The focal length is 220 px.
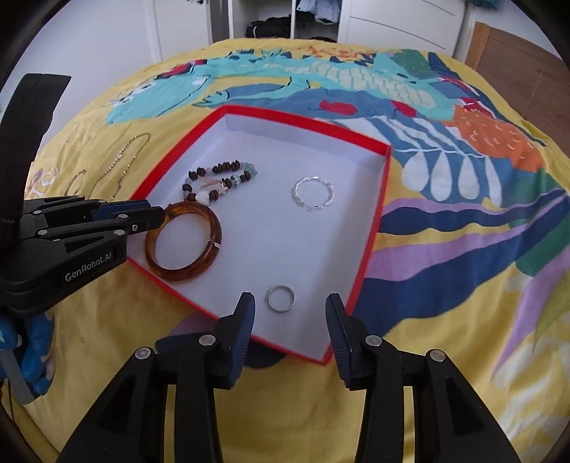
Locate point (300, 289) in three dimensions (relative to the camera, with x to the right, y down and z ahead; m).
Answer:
(0.008, 0.035, 0.162)

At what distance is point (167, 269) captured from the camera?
15.9 centimetres

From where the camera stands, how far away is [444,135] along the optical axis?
0.280 m

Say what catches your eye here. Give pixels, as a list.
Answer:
- twisted silver ring (314, 194)
- plain silver ring (281, 298)

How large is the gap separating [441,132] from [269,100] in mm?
306

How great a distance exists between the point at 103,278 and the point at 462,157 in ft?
1.608

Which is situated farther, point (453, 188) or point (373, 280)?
point (453, 188)

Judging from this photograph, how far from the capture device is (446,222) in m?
0.184

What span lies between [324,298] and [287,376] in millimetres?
63

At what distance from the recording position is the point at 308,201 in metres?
0.200

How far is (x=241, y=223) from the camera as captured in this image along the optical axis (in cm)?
18.8

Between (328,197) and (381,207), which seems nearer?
(381,207)

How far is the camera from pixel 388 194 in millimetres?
201

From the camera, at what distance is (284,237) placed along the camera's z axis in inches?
7.19

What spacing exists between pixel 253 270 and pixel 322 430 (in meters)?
0.132

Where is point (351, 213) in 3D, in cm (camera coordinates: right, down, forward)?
(5.6, -2.7, 19.3)

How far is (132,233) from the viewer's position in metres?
0.128
